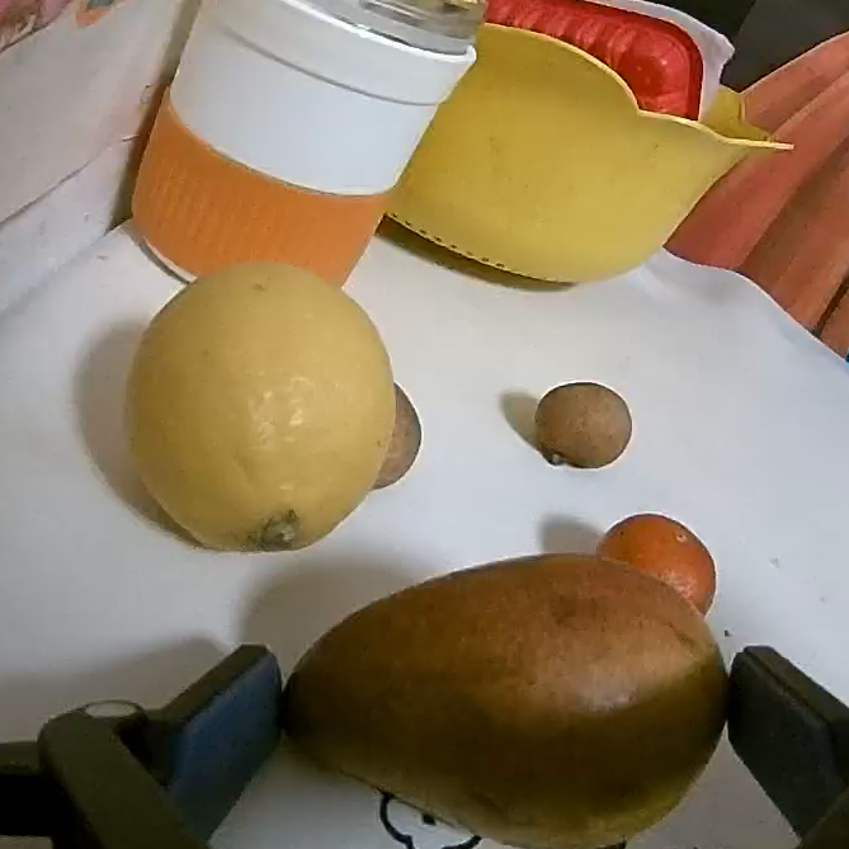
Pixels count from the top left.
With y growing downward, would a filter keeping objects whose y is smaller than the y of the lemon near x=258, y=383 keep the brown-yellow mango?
no
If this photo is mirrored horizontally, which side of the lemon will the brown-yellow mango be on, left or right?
left
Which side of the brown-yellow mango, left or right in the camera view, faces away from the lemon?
right
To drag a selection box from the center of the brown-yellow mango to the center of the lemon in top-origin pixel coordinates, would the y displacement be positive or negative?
negative
